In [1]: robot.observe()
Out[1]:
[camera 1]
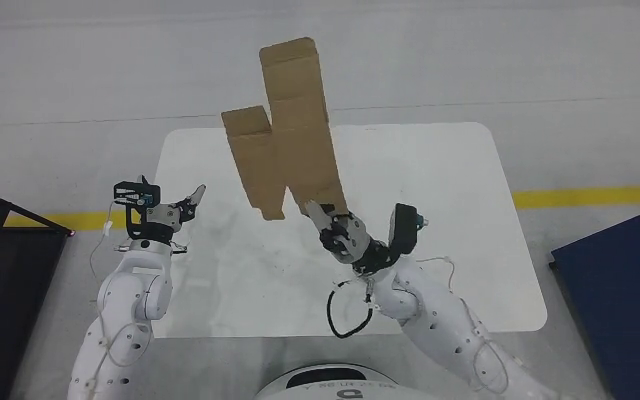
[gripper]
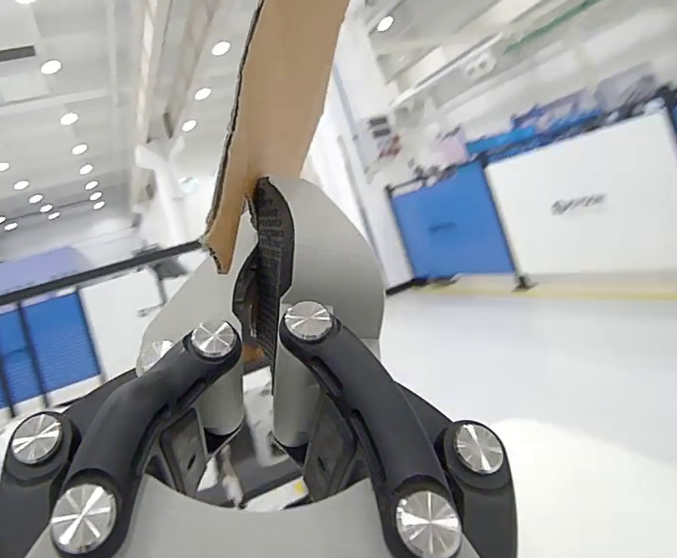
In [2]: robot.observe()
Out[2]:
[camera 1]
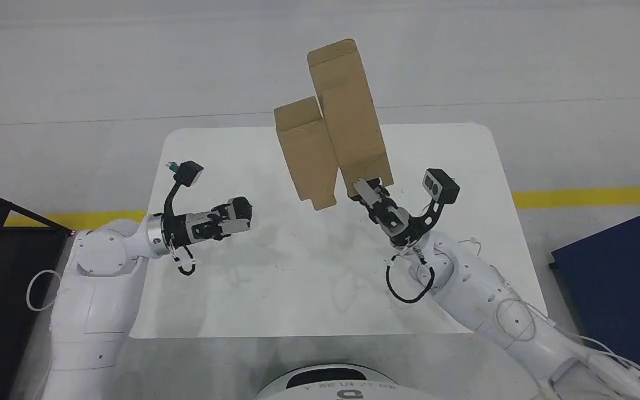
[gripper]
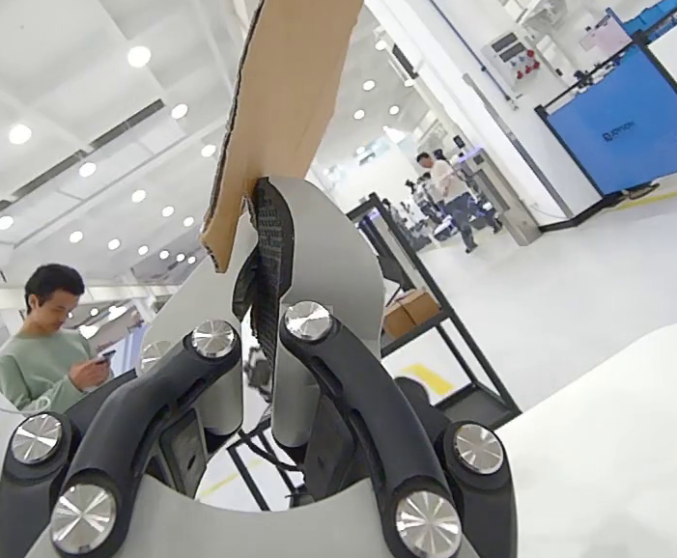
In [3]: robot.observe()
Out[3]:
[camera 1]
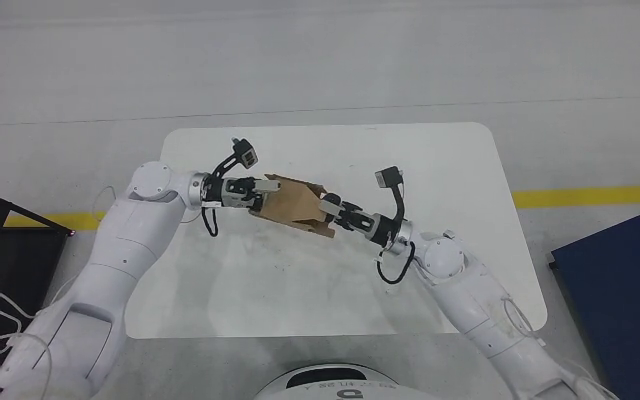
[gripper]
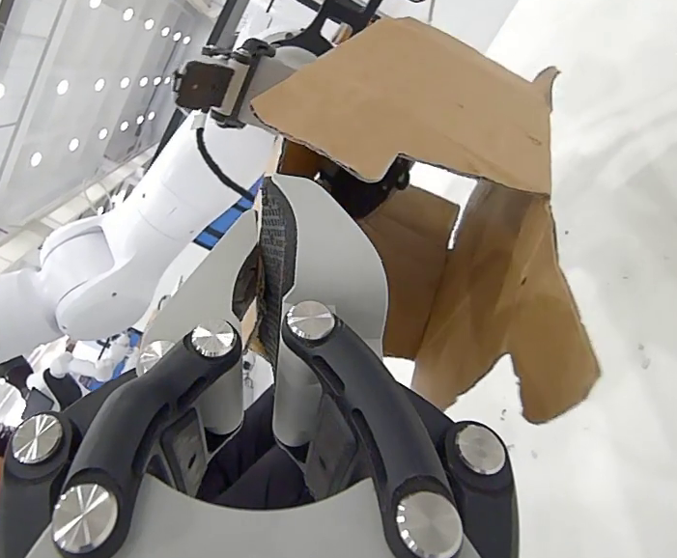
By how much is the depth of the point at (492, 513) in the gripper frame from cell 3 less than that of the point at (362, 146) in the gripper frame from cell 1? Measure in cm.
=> 391 cm
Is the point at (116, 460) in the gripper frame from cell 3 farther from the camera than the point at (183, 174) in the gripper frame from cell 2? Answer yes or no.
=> no
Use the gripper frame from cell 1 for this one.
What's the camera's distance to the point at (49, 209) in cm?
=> about 548 cm
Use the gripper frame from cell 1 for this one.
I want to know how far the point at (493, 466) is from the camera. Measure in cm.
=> about 8 cm
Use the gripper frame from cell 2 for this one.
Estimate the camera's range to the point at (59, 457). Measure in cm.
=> about 7 cm
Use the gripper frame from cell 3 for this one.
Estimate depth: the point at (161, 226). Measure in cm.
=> about 39 cm
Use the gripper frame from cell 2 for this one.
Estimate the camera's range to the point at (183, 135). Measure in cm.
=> about 522 cm
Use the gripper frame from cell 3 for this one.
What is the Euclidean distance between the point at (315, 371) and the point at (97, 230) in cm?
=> about 42 cm
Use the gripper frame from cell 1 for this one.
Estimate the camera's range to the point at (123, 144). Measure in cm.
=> about 570 cm
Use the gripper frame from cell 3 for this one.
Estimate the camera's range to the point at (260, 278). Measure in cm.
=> about 12 cm
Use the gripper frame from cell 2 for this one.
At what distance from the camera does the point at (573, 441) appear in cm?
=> about 54 cm
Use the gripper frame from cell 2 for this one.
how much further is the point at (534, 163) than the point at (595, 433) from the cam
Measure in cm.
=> about 339 cm
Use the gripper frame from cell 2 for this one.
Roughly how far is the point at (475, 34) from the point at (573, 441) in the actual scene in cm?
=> about 372 cm
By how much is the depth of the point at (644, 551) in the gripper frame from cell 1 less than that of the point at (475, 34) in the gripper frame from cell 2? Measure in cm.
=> 306 cm
